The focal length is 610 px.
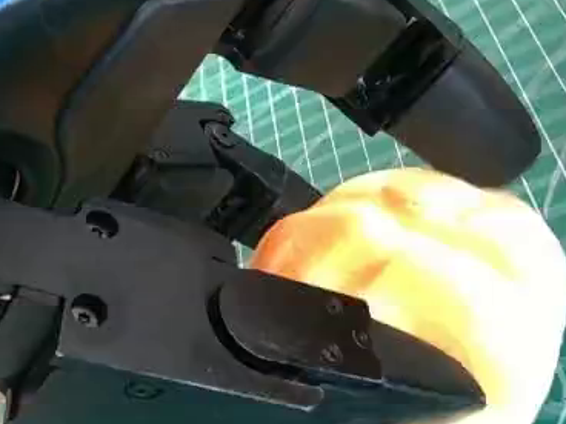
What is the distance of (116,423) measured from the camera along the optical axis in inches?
2.77

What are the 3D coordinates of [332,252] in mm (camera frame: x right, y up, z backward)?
(10, -8, -119)

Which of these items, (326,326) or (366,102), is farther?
(366,102)

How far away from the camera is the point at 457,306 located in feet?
0.367

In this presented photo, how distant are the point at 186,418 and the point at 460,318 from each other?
0.059m

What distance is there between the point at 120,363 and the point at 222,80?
19.5 centimetres

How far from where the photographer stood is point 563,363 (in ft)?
0.450

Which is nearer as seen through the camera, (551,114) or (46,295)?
(46,295)

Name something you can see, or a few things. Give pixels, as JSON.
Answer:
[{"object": "round bread roll", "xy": [432, 332]}]

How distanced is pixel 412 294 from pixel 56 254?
7.0cm

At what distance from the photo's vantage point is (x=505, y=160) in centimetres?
13.4

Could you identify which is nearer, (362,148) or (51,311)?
(51,311)

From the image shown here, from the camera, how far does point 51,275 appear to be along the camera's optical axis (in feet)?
0.211

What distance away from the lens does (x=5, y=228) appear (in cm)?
6.4

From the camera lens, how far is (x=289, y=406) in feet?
0.242

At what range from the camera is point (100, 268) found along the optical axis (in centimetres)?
6.9

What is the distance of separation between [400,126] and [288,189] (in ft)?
0.103

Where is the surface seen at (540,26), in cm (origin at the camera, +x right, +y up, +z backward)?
(7.6, 5.4, -18.9)
